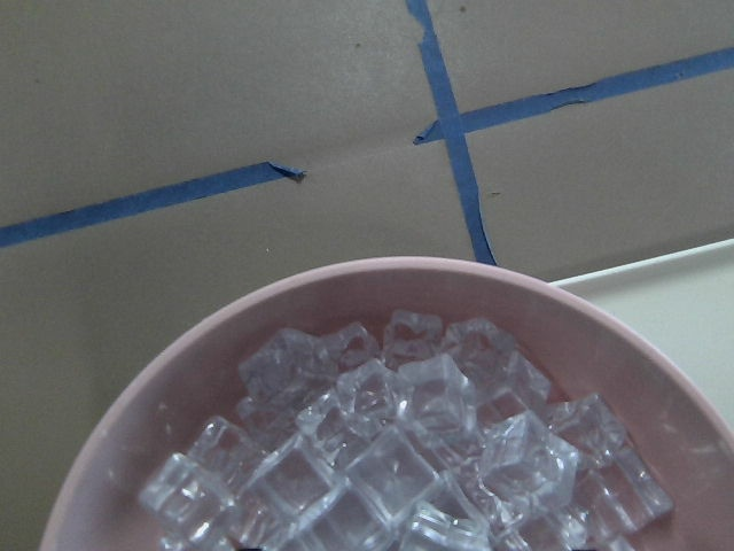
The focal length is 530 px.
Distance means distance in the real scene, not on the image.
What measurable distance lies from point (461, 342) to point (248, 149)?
14.4 centimetres

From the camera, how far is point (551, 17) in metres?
0.262

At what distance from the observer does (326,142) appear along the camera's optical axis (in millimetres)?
258

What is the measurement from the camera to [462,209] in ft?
0.827

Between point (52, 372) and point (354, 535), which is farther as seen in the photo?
point (52, 372)

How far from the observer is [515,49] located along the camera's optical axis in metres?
0.261

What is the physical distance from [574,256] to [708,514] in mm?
121

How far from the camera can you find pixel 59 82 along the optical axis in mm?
266

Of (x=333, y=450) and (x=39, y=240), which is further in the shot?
(x=39, y=240)

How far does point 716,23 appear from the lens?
0.259 m

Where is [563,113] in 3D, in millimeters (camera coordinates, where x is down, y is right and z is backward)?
(-78, 94, -256)

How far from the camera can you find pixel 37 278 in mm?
254

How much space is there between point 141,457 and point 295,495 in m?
0.051

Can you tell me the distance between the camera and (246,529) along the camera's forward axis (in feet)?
0.586

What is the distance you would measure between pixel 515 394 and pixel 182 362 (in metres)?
0.110

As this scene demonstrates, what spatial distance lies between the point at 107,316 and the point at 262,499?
12.7 centimetres

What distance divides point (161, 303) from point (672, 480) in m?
0.218

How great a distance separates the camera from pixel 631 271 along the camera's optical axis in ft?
0.798

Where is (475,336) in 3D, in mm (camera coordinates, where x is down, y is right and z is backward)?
(22, 38, -187)

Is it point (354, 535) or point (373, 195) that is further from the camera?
point (373, 195)

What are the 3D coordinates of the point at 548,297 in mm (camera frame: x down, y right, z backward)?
(7, 50, -149)
